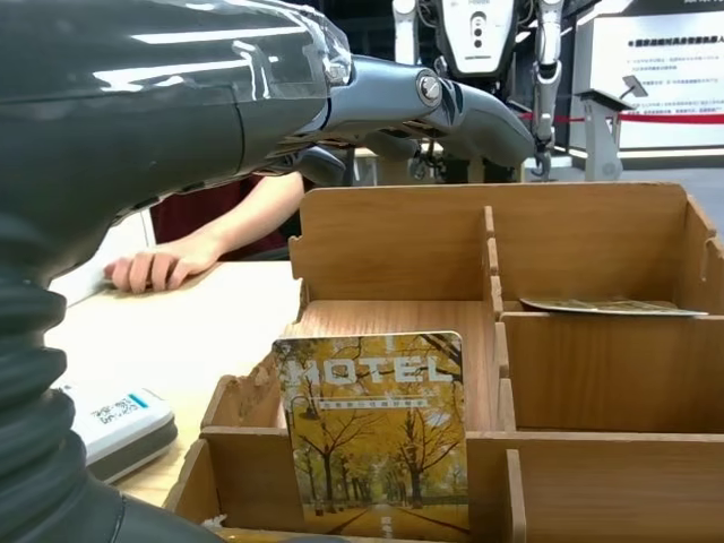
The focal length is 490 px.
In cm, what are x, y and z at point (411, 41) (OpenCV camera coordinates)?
(19.9, -91.8, 193.8)

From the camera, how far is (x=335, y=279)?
261 millimetres

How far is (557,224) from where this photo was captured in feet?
0.77

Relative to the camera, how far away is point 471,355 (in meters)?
0.22

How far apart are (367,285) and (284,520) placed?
0.13 metres

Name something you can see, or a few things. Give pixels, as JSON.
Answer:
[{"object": "room key", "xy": [376, 436]}]

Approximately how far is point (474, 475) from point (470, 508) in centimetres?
1.3

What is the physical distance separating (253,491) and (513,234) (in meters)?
0.16

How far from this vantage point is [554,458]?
14.0 centimetres

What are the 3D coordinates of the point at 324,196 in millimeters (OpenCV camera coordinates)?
(-18, -37, 245)

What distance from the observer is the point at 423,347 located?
5.25 inches

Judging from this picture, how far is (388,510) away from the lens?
0.15 m

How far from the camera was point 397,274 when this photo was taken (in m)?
0.26

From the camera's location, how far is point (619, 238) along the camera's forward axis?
0.756 feet

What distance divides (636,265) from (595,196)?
0.04m
